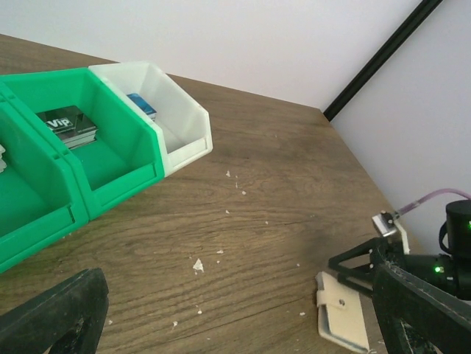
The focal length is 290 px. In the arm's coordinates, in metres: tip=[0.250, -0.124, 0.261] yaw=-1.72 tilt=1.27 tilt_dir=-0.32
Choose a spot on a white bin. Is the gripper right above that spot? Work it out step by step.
White bin: at (182, 127)
Spot straight below the gripper: below the image
Gap right in the image ≈ 0.007 m
Gap up in the image ≈ 0.379 m
Image right, in the arm's axes = (cos(yaw), sin(yaw)) = (cos(-1.72), sin(-1.72)) = (-0.149, -0.989)
Image up, in the arm's axes = (-sin(yaw), cos(yaw)) = (0.989, -0.149)
Move = gap right × image right + gap up × image up = 0.007 × (-0.149, -0.989) + 0.379 × (0.989, -0.149) = (0.374, -0.063) m
New position = tip + move = (0.250, -0.124) + (0.374, -0.063) = (0.624, -0.187) m
Distance to move = √(0.374² + (-0.063)²) = 0.379 m
Lined up (within 0.02 m)? 0.379 ≥ 0.02, so no
